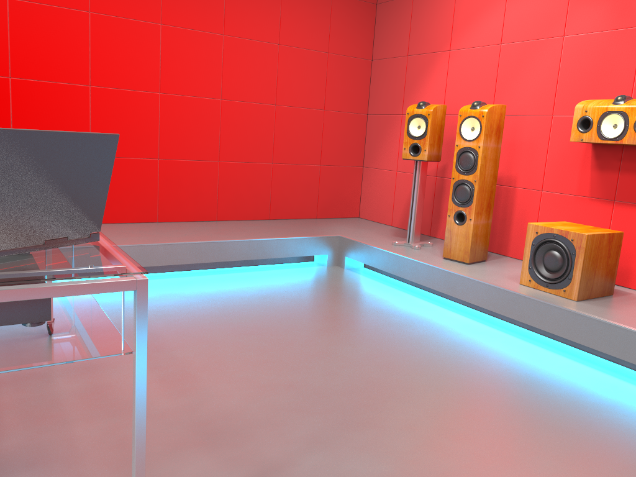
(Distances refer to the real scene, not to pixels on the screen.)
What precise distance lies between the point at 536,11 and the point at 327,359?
2.78 m

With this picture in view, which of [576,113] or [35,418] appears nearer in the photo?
[35,418]

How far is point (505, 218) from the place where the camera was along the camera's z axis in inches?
157

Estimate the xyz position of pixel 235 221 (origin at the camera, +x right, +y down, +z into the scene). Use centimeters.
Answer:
(-70, -15, 471)

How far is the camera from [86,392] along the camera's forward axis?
6.78 feet

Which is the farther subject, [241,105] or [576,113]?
[241,105]

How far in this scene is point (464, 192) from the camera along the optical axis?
358 cm

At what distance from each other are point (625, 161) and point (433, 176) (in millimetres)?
1572

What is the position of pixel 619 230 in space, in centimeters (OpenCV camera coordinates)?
(180, -5, 329)

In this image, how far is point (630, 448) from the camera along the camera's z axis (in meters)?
1.94

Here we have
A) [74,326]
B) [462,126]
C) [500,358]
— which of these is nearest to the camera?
[74,326]

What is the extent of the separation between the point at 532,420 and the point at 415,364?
0.59 m

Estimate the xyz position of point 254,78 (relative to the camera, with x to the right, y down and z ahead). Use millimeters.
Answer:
(-531, -1333, 4590)

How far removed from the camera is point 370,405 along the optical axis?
6.97 ft

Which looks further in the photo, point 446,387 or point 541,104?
point 541,104

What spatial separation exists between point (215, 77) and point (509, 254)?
2651 mm

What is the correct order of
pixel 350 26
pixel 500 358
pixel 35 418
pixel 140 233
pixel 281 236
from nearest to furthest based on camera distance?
pixel 35 418
pixel 500 358
pixel 140 233
pixel 281 236
pixel 350 26

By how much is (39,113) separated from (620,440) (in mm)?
3851

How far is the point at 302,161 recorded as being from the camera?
499 centimetres

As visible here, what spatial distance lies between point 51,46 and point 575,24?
11.3 feet

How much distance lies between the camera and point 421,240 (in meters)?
4.43

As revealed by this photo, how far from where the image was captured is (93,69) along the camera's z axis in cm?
392

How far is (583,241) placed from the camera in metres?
2.84
